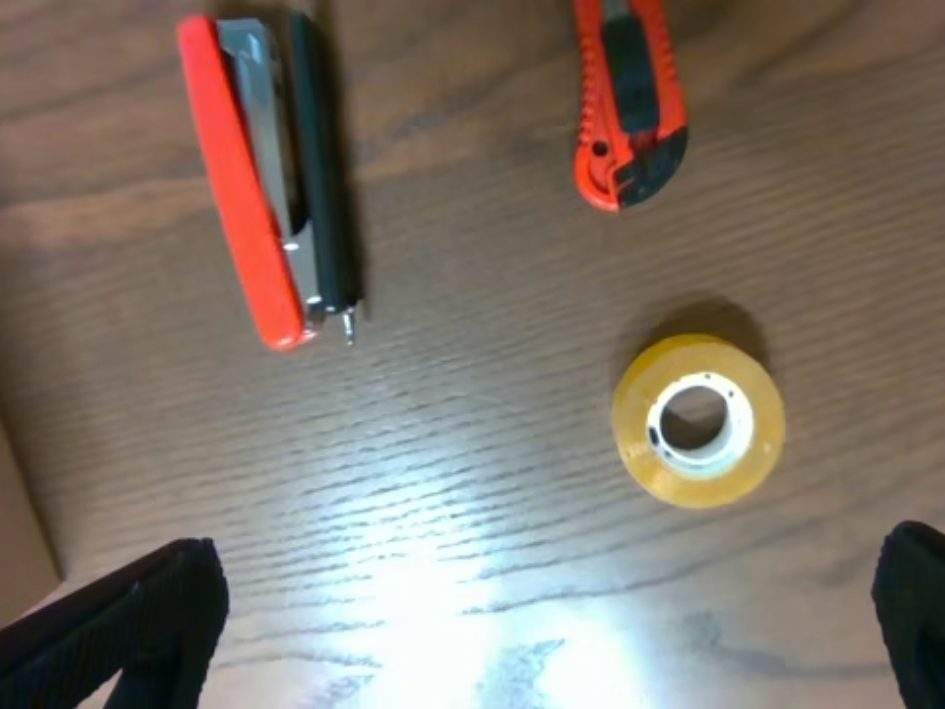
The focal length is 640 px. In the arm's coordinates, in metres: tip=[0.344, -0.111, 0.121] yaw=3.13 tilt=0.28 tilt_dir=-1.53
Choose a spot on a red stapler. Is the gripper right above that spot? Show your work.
Red stapler: at (268, 180)
Where the gripper would land: (535, 395)
Error right in the image ≈ -0.083 m
Error up in the image ≈ 0.072 m
Image right, in the arm's axes = (cos(yaw), sin(yaw)) = (cos(3.13), sin(3.13)) = (-1.000, 0.012)
Image up, in the arm's axes = (-sin(yaw), cos(yaw)) = (-0.012, -1.000)
Move = error right × image right + error up × image up = -0.083 × (-1.000, 0.012) + 0.072 × (-0.012, -1.000) = (0.082, -0.073) m
Goal = tip + move = (0.344, -0.111) + (0.082, -0.073) = (0.426, -0.184) m
Length of the move = √(0.082² + (-0.073)²) = 0.110 m
Lined up (within 0.02 m)? 0.110 ≥ 0.02, so no
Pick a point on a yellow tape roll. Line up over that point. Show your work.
Yellow tape roll: at (697, 422)
Where the gripper would land: (535, 395)
Error right in the image ≈ 0.057 m
Error up in the image ≈ -0.008 m
Image right, in the arm's axes = (cos(yaw), sin(yaw)) = (cos(3.13), sin(3.13)) = (-1.000, 0.012)
Image up, in the arm's axes = (-sin(yaw), cos(yaw)) = (-0.012, -1.000)
Move = error right × image right + error up × image up = 0.057 × (-1.000, 0.012) + (-0.008) × (-0.012, -1.000) = (-0.057, 0.009) m
Goal = tip + move = (0.344, -0.111) + (-0.057, 0.009) = (0.287, -0.102) m
Length of the move = √((-0.057)² + 0.009²) = 0.058 m
Lined up before the move (within 0.02 m)? 0.058 ≥ 0.02, so no
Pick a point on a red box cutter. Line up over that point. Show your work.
Red box cutter: at (627, 109)
Where the gripper would land: (535, 395)
Error right in the image ≈ 0.028 m
Error up in the image ≈ 0.093 m
Image right, in the arm's axes = (cos(yaw), sin(yaw)) = (cos(3.13), sin(3.13)) = (-1.000, 0.012)
Image up, in the arm's axes = (-sin(yaw), cos(yaw)) = (-0.012, -1.000)
Move = error right × image right + error up × image up = 0.028 × (-1.000, 0.012) + 0.093 × (-0.012, -1.000) = (-0.029, -0.093) m
Goal = tip + move = (0.344, -0.111) + (-0.029, -0.093) = (0.315, -0.204) m
Length of the move = √((-0.029)² + (-0.093)²) = 0.097 m
Lined up before the move (within 0.02 m)? 0.097 ≥ 0.02, so no
